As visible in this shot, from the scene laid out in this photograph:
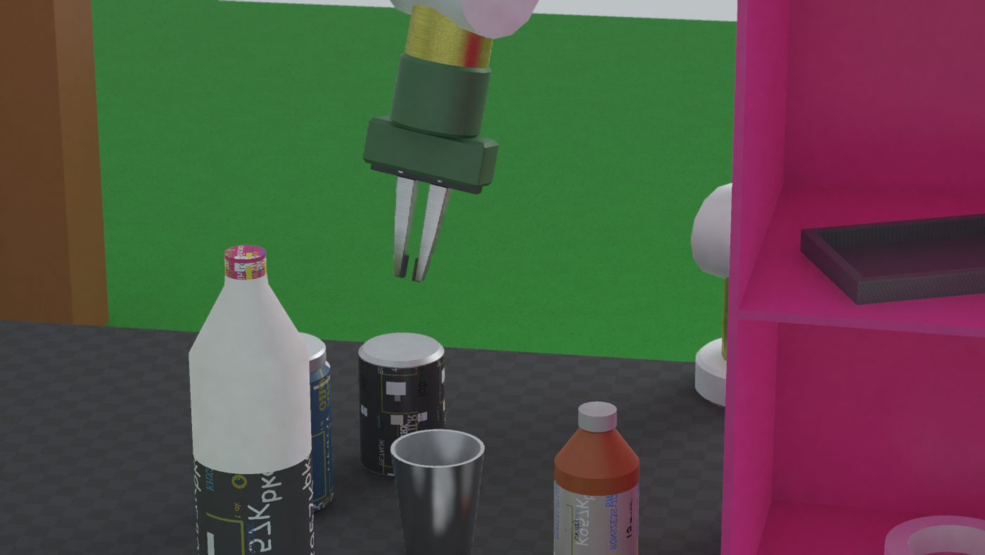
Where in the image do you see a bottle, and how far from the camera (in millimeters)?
(596, 488), 2072 millimeters

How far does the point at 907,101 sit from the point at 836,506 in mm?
357

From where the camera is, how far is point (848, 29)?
210.1 cm

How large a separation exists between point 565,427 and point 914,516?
35.0cm

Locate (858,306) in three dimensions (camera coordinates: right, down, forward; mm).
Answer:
(260, 21, 1899)

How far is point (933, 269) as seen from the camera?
1.96 meters

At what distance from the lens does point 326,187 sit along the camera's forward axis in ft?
17.79

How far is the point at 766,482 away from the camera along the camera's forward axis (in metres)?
2.20

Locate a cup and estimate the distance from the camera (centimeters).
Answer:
(437, 490), 210.6 centimeters

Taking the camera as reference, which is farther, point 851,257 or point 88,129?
point 88,129

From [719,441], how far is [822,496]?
0.16 meters

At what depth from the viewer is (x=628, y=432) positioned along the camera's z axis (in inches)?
94.62

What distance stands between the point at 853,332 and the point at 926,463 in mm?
129

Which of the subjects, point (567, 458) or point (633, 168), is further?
point (633, 168)

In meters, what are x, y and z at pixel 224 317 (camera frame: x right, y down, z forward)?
(-0.194, 0.029, 1.932)

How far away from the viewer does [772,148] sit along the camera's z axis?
2.05 meters

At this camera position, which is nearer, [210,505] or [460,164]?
[210,505]

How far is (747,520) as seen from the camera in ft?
6.78

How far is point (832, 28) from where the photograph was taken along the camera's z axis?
82.82 inches
